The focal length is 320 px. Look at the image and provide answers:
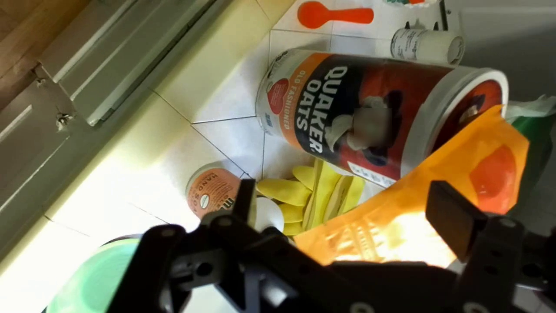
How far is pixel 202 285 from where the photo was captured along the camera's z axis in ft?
0.378

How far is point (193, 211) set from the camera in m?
0.369

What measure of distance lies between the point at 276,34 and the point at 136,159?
221 millimetres

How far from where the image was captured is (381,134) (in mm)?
272

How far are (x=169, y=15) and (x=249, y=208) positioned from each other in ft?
1.345

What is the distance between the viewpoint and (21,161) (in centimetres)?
49.5

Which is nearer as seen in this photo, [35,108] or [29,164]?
[29,164]

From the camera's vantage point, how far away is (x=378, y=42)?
0.524 metres

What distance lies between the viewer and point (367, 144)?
0.282 m

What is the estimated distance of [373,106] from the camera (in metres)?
0.282

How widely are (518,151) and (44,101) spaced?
76.0 centimetres

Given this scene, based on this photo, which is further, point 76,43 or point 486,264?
point 76,43

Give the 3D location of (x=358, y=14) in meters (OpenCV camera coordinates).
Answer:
(0.115, -0.210, 0.469)

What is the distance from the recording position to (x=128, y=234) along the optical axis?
1.180 ft

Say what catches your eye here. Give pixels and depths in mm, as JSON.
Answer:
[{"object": "packet", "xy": [400, 208], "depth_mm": 197}]

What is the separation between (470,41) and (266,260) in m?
0.688

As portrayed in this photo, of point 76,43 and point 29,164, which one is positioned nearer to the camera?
point 29,164

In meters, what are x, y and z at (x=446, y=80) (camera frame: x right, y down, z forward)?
(0.130, -0.060, 0.249)
